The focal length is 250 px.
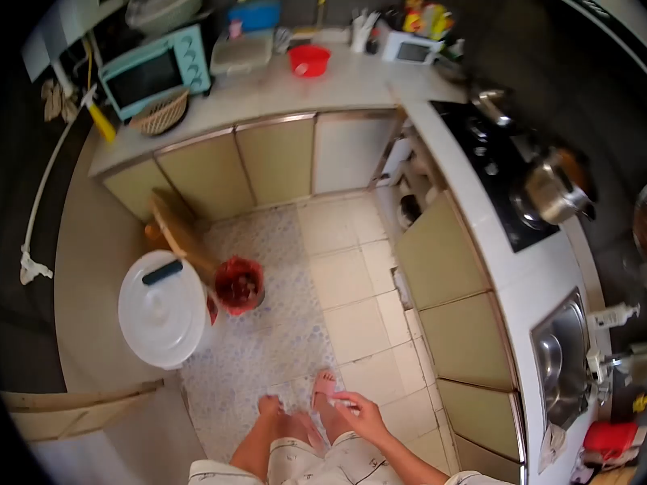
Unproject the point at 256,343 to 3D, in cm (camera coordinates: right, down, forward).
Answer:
(-35.7, 51.7, 117.5)

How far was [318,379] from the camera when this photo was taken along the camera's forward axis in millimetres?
1128

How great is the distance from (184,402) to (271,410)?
38.55 inches

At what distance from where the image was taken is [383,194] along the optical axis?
1.496 m

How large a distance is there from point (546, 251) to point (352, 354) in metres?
1.056

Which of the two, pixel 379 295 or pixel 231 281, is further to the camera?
pixel 379 295

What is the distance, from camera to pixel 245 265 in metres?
1.067

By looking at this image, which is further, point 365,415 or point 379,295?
point 379,295

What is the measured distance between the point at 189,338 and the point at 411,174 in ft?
4.119

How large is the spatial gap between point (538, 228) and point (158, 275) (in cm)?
148.8

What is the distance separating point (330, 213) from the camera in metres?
1.458

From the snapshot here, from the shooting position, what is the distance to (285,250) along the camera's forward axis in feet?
4.556

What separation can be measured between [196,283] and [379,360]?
0.983m

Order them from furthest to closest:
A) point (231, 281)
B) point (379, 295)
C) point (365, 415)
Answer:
point (379, 295), point (231, 281), point (365, 415)

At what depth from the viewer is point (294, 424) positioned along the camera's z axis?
0.646 metres

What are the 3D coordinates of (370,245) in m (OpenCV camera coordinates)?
(0.267, 0.019, 1.393)

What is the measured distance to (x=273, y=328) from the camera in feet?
3.974

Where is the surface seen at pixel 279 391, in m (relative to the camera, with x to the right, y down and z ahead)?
(-0.243, 0.767, 1.104)

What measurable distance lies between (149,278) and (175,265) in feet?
0.429

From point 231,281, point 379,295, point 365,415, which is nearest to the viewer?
point 365,415

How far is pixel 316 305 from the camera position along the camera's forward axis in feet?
4.171

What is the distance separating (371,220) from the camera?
147.2 centimetres

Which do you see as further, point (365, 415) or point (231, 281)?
point (231, 281)
